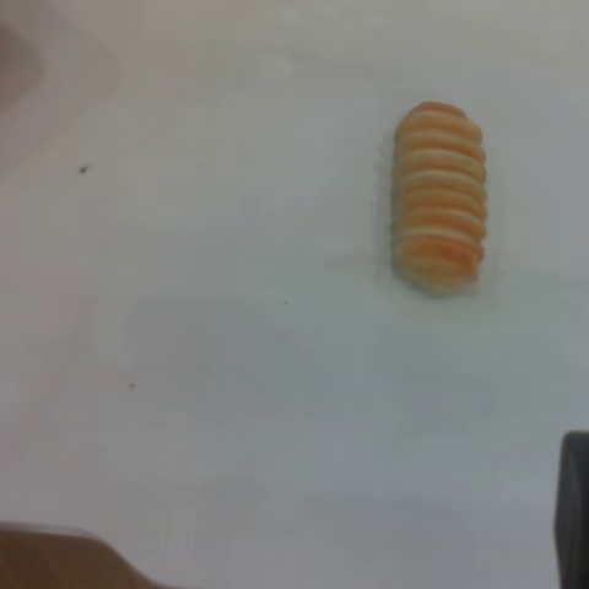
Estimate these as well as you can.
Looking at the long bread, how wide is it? 64 millimeters
